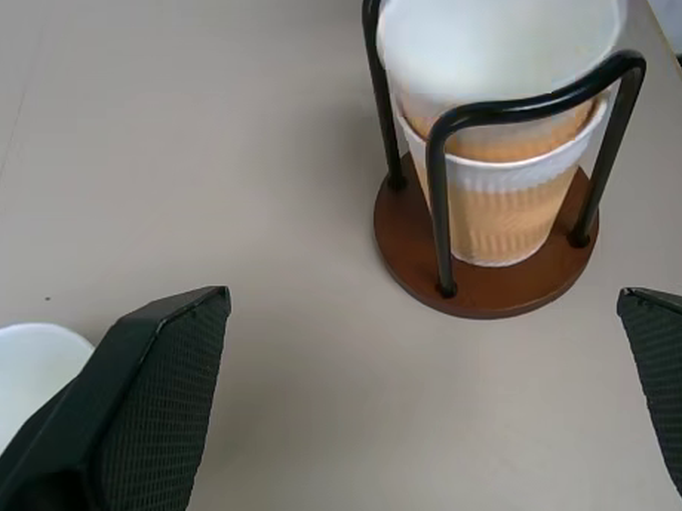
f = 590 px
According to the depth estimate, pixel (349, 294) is 0.276 meters from the camera.
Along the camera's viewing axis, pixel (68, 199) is 0.339 meters out.
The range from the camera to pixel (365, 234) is 0.289 meters.
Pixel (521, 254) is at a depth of 0.248 meters.
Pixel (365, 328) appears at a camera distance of 0.267 meters.
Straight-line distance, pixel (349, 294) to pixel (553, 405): 0.102 meters.
